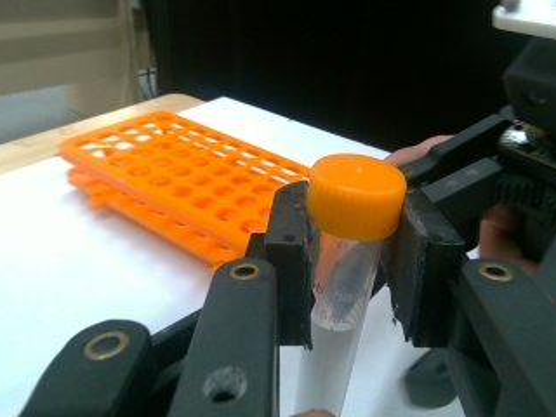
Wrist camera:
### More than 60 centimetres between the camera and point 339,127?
Yes

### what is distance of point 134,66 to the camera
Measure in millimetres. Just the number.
1726

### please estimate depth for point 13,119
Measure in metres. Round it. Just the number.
1.96

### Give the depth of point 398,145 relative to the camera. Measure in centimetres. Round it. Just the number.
109

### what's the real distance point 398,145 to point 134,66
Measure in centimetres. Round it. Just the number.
126

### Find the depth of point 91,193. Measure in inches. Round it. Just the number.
13

